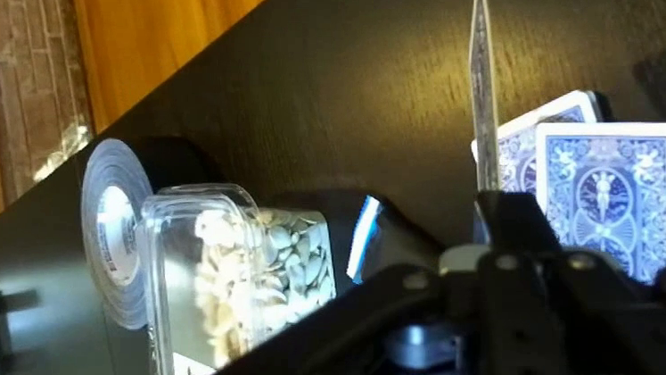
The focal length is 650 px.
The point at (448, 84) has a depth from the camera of thirty-four centimetres.
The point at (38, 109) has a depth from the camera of two hundred eighty-two centimetres.
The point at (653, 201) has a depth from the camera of twenty-five centimetres.
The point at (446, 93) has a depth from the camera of thirty-four centimetres.
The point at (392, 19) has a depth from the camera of thirty-six centimetres.
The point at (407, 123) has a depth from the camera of thirty-six centimetres.
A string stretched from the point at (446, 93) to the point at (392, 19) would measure six centimetres.
